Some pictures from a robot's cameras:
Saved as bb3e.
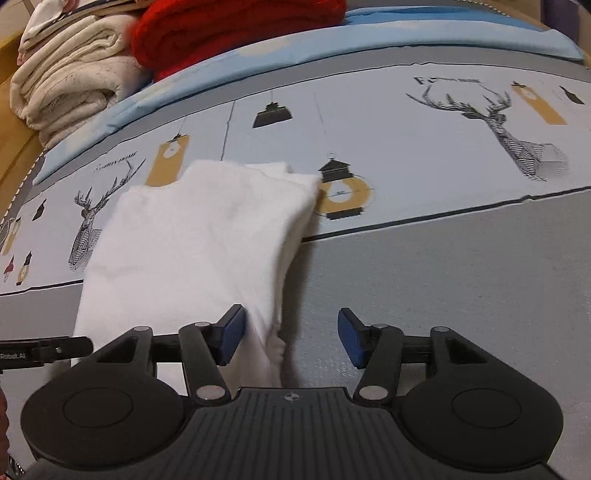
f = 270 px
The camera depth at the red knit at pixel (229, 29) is 53.0 cm.
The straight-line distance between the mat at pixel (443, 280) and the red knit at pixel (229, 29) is 73.1 cm.
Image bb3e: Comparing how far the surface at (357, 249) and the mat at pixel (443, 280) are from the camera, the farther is the surface at (357, 249).
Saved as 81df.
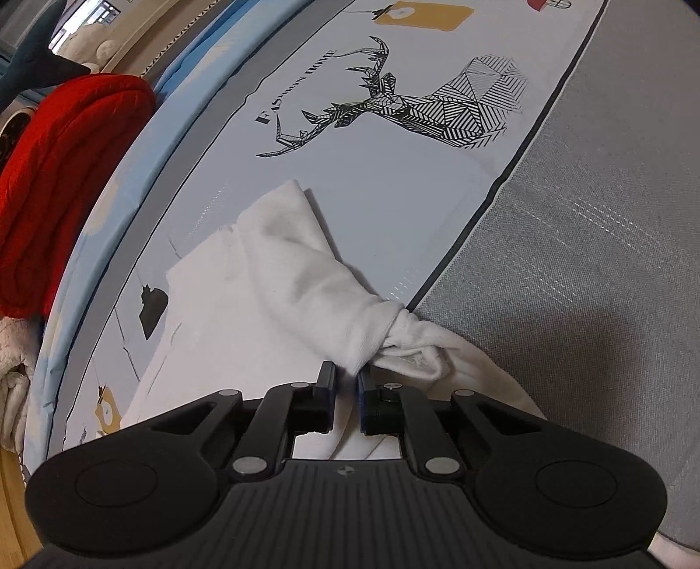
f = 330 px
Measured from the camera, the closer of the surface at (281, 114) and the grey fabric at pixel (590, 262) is the grey fabric at pixel (590, 262).
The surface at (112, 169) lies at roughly 49.6 cm from the camera.
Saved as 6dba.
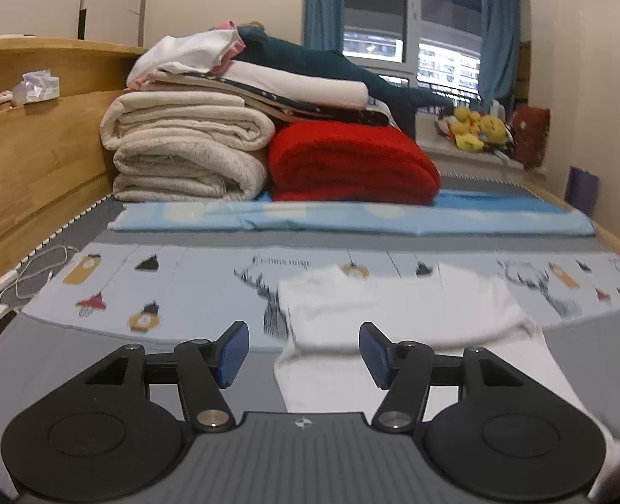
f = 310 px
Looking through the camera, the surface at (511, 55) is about 158.5 cm away.
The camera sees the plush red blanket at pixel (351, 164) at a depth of 92.0 cm.
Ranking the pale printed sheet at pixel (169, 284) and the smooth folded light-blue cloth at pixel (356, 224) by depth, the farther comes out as the smooth folded light-blue cloth.
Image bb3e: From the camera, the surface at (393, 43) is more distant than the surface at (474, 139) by 16.9 cm.
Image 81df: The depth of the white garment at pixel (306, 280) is 17.8 cm.
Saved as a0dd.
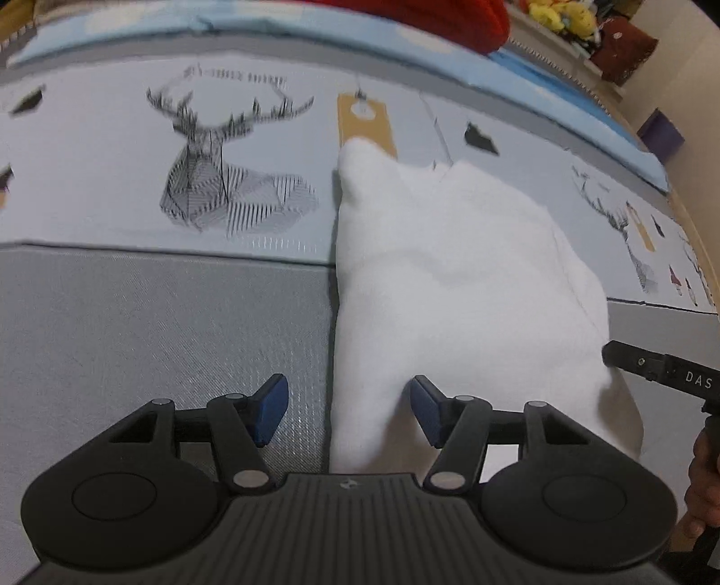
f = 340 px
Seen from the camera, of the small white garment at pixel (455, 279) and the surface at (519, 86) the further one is the surface at (519, 86).
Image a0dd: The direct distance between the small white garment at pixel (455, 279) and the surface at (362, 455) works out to 11.3 cm.
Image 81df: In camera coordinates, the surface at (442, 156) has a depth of 20.4 cm.
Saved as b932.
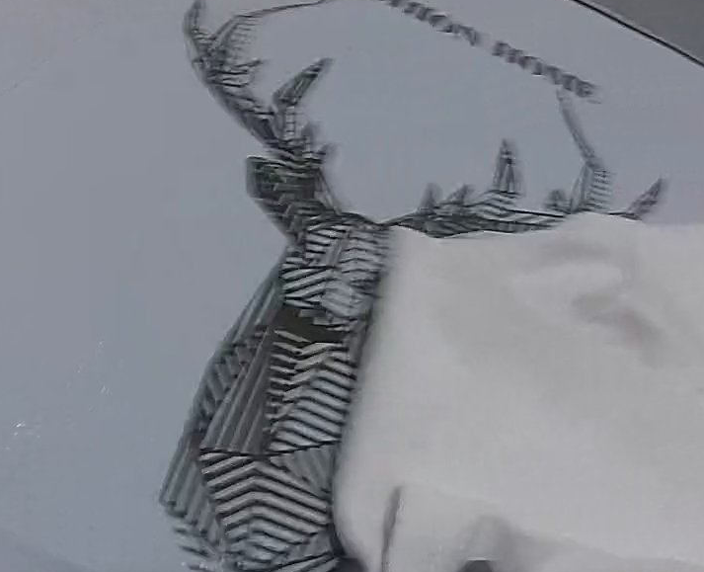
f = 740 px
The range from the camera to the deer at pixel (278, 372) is 19.3 cm.
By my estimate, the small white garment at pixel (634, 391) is 19.3 cm from the camera.
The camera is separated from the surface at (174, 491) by 17.1 cm.
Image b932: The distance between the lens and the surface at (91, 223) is 20.8 cm.
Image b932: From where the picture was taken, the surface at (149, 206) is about 21.5 cm away.
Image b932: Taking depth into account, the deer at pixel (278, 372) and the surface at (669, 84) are 23.3 cm apart.
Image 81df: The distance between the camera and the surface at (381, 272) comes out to 20.2 cm.
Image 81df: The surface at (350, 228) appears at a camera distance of 22.1 cm.
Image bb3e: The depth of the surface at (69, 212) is 40.3 cm.
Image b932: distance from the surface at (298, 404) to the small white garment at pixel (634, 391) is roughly 9.3 cm
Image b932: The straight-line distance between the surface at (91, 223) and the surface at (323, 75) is 10.1 cm.
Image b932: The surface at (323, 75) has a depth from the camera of 26.0 cm.
